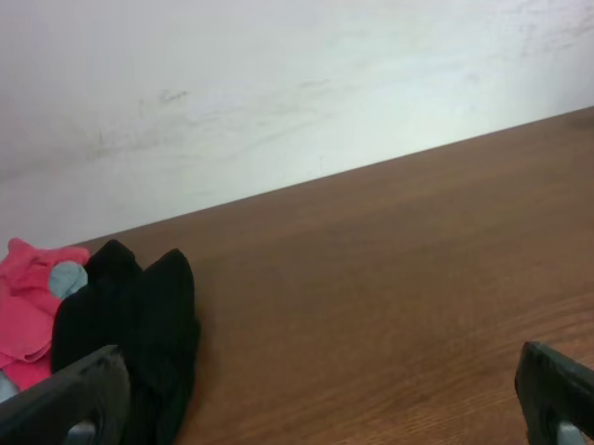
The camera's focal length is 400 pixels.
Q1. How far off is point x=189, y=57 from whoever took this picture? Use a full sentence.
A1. Along the camera's viewing axis, point x=189, y=57 is 21.2 inches out.

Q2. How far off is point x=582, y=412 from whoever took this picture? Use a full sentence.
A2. The camera is separated from point x=582, y=412 by 2.7 inches.

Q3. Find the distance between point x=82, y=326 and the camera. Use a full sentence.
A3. Point x=82, y=326 lies at roughly 13.8 inches from the camera.

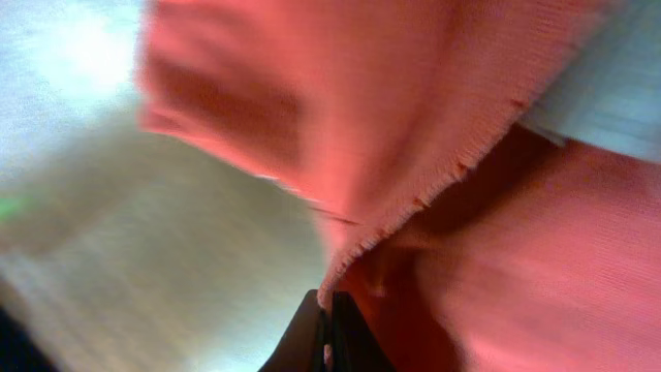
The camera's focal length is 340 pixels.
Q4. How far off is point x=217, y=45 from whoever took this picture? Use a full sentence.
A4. Along the camera's viewing axis, point x=217, y=45 is 5.3 inches out.

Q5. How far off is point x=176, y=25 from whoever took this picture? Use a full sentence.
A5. The camera is separated from point x=176, y=25 by 5.4 inches.

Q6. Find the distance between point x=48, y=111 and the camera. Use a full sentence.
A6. Point x=48, y=111 lies at roughly 7.6 inches from the camera.

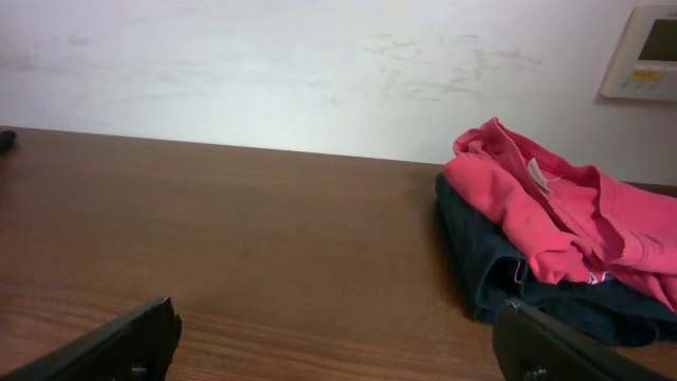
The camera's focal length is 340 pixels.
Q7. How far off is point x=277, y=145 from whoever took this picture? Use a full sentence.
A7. Along the camera's viewing axis, point x=277, y=145 is 25.4 inches out.

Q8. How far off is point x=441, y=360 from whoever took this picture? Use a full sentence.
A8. The camera is separated from point x=441, y=360 by 10.9 inches.

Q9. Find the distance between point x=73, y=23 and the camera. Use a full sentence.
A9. Point x=73, y=23 lies at roughly 22.9 inches from the camera.

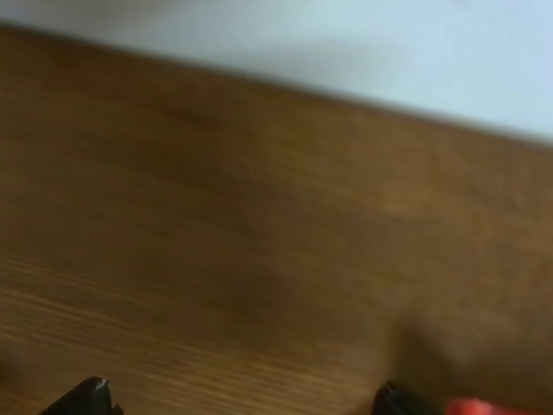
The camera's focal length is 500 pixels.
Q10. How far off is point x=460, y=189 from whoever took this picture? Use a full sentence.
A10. Along the camera's viewing axis, point x=460, y=189 is 6.4 inches out.

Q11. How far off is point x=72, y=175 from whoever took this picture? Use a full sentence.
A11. The camera is separated from point x=72, y=175 by 6.3 inches.

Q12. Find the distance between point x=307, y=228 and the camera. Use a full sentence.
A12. Point x=307, y=228 lies at roughly 6.2 inches from the camera.

